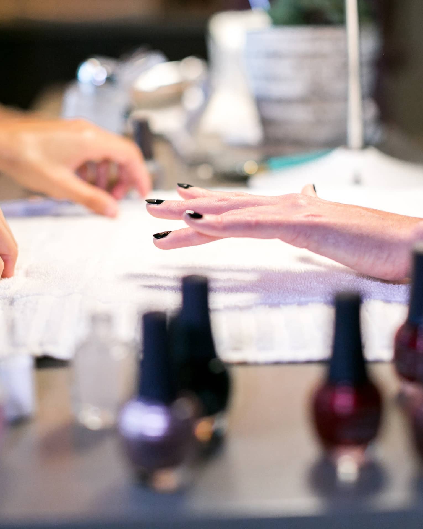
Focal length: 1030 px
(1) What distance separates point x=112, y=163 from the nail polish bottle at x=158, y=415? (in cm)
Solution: 60.7 cm.
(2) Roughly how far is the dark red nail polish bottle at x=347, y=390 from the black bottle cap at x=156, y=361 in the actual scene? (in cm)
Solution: 9.1 cm.
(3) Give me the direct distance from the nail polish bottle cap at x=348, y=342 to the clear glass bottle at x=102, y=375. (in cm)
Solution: 13.7 cm.
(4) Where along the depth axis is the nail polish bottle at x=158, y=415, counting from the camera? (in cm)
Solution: 47.3 cm.
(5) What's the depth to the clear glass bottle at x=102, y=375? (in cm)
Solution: 54.4 cm.
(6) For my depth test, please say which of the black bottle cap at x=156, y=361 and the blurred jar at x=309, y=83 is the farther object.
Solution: The blurred jar.
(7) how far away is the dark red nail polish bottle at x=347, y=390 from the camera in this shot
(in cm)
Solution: 48.4 cm.
